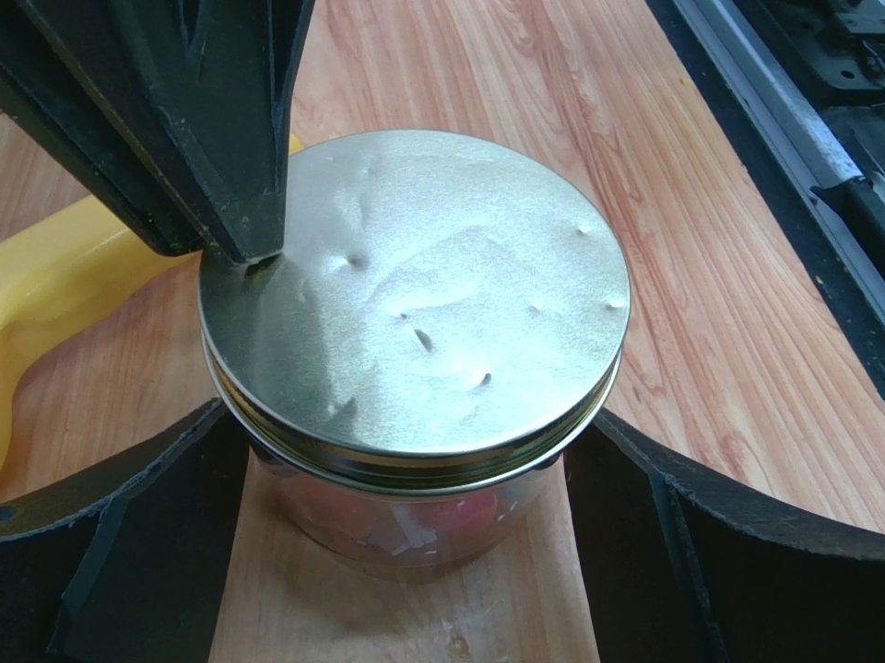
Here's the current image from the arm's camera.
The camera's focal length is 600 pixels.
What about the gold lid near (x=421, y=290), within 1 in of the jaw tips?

No

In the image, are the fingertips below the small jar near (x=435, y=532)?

No

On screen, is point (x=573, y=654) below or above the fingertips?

Below

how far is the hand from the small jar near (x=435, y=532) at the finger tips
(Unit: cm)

3.7

